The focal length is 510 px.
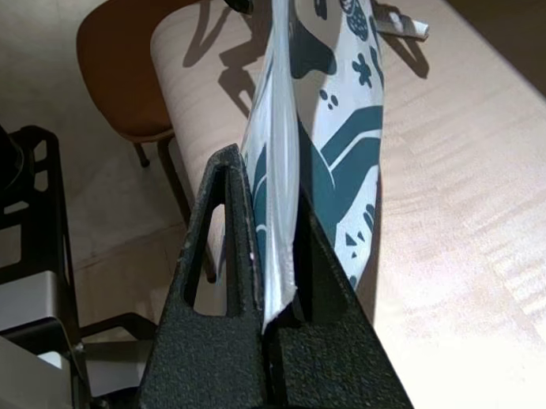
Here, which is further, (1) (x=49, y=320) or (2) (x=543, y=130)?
(1) (x=49, y=320)

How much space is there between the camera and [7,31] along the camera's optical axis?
1985 mm

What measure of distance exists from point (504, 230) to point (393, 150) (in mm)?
75

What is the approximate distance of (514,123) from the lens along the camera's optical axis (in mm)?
313

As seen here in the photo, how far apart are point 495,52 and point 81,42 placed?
2.686 ft

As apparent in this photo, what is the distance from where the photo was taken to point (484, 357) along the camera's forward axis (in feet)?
0.810

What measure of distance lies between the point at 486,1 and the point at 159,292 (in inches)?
38.32

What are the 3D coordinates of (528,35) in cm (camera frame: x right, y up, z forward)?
(16.3, 11.0, 34.8)

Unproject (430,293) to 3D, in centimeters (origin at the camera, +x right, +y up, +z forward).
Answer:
(7.6, -4.3, 26.6)

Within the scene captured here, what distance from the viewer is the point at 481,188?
29.3 cm

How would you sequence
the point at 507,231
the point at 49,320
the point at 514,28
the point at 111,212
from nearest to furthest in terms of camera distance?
the point at 507,231, the point at 514,28, the point at 49,320, the point at 111,212

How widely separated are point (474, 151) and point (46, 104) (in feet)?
5.421

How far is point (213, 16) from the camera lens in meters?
0.420

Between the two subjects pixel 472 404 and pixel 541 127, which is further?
pixel 541 127

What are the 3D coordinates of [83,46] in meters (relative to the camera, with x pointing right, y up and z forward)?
(-0.368, 0.305, 0.930)

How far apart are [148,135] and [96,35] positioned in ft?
1.006

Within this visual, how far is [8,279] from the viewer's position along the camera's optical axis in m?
0.518

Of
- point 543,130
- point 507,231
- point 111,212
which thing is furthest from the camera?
point 111,212

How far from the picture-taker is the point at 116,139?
1482mm

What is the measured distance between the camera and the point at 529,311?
25.5cm

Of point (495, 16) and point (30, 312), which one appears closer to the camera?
point (495, 16)

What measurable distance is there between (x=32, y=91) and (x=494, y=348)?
181.8cm

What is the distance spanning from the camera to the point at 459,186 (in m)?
0.296
